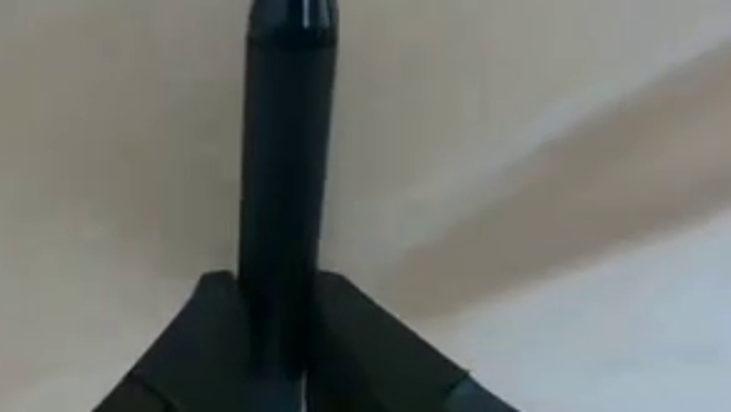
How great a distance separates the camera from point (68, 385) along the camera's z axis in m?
0.115

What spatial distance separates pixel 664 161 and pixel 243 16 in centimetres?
6.7

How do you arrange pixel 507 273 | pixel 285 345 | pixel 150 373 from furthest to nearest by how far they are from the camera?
pixel 507 273, pixel 285 345, pixel 150 373

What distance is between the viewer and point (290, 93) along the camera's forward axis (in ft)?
0.300

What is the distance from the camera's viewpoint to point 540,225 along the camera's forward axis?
0.412 feet

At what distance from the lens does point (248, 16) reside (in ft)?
0.314

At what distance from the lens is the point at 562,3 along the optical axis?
0.355ft

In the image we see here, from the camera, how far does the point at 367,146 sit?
0.110 meters

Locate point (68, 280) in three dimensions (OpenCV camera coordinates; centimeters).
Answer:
(-4.1, 1.0, 10.6)

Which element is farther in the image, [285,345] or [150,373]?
[285,345]

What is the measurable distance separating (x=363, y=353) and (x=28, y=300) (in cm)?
5.2

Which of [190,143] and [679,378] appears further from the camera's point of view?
[679,378]

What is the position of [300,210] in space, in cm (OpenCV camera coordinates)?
(-0.8, 0.1, 9.9)

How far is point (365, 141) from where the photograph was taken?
0.110 metres

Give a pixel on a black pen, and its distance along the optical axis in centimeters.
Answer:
[285,96], 9.2 centimeters

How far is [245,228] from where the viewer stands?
101 millimetres

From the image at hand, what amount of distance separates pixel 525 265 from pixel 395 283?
0.020 m

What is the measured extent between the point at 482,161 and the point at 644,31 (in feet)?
0.087
